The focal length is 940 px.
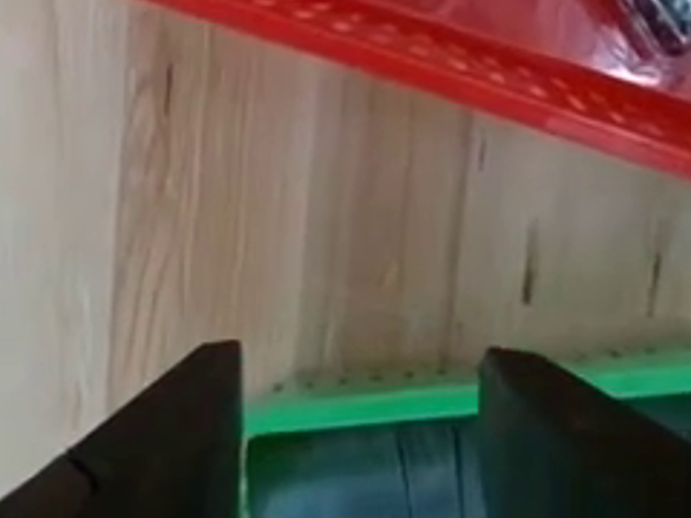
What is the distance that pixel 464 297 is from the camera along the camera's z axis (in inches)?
8.30

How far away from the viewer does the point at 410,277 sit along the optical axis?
21.1 cm

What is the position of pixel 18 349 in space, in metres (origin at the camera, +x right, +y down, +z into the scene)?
(-0.078, 0.022, 0.218)

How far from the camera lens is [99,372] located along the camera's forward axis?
0.218m

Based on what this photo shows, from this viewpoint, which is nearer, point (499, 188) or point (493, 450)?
point (493, 450)

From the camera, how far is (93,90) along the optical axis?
0.207 meters

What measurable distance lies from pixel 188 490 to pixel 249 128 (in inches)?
5.63

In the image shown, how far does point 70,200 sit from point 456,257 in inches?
3.50

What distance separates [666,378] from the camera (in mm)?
154

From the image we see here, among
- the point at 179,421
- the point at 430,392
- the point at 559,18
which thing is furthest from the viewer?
the point at 559,18

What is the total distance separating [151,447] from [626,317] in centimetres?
15.4

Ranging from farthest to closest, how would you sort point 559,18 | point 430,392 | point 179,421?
point 559,18 → point 430,392 → point 179,421

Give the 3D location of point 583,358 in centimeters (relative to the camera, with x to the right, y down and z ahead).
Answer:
(5.2, 2.2, 21.2)

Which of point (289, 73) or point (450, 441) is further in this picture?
point (289, 73)

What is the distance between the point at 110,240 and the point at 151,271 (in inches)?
0.47

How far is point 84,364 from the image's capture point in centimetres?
21.8

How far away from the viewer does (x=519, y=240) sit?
0.208m

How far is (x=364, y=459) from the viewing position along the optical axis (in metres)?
0.175

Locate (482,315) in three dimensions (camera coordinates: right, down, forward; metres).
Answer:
(0.030, 0.012, 0.211)

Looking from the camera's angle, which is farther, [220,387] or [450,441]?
[450,441]

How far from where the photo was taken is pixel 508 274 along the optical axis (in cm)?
21.0

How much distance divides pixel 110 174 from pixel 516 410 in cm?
14.1

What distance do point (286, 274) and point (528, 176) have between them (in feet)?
0.189
